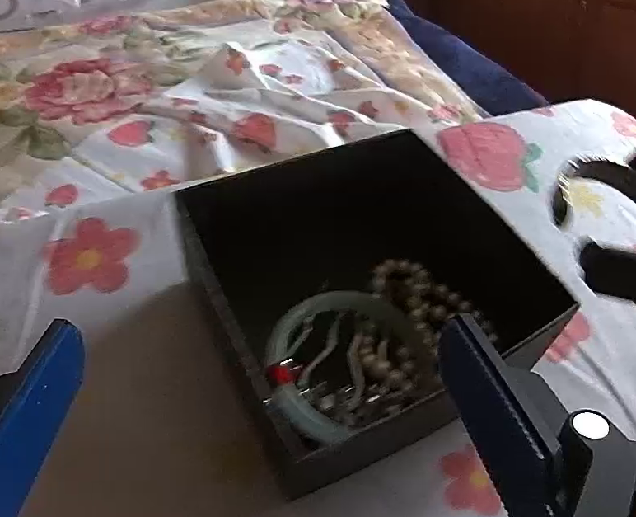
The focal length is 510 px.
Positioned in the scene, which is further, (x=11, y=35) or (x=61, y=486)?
(x=11, y=35)

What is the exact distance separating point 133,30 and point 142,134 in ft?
1.535

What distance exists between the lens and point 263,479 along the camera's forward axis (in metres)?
0.190

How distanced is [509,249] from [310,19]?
1.068 meters

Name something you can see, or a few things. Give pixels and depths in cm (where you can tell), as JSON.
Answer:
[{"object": "green bangle", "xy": [321, 368]}, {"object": "black box", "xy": [264, 236], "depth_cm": 24.4}]

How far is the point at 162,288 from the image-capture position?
24.9 centimetres

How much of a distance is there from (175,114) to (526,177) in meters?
0.637

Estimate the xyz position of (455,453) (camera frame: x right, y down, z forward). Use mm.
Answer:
(60, 85, 202)

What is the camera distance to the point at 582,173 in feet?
0.576

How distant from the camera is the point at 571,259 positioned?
28.0 cm

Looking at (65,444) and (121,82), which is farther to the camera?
(121,82)

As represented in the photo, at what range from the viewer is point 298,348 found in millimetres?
216

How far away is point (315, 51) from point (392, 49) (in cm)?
17.2

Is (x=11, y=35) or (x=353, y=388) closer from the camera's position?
(x=353, y=388)

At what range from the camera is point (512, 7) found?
1435 millimetres

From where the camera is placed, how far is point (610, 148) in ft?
1.196

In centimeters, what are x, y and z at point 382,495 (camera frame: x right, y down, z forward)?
(2.8, 9.6, 18.9)

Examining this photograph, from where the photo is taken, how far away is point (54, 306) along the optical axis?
23.3cm
